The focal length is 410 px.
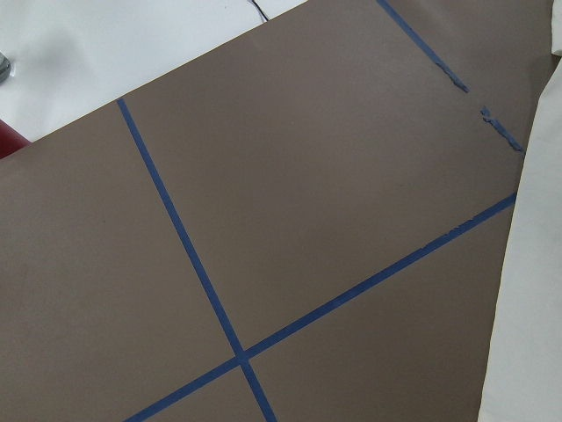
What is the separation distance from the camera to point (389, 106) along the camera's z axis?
1.737ft

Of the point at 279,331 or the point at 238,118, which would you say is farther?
the point at 238,118

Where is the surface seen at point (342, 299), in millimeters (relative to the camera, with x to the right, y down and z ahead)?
(67, 95, 450)

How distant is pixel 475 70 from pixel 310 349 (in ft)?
1.349

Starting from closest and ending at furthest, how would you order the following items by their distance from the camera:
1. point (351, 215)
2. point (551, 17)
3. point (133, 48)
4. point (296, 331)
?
point (296, 331) < point (351, 215) < point (551, 17) < point (133, 48)

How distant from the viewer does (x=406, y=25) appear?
1.881 ft

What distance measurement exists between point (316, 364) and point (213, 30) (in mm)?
605

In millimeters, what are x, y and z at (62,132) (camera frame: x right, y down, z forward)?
(-309, -114, 576)

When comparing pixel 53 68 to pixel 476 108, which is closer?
pixel 476 108

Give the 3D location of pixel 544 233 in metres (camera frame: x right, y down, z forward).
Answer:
(0.291, 0.022, 0.450)

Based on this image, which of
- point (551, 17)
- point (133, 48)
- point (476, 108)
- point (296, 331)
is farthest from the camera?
point (133, 48)

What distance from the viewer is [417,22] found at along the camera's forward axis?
22.52 inches

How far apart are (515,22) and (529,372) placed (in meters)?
0.450

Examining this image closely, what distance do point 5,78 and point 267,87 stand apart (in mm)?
536

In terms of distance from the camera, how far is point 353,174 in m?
0.502

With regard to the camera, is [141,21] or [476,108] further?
[141,21]

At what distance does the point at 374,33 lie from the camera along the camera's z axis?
57.4 centimetres

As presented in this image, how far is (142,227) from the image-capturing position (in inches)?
20.06

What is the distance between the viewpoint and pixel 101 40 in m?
0.761

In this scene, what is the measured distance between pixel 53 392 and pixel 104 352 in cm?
6.9

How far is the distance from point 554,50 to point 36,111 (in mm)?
809

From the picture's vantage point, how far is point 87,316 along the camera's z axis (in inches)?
18.77

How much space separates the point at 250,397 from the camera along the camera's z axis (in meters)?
0.425
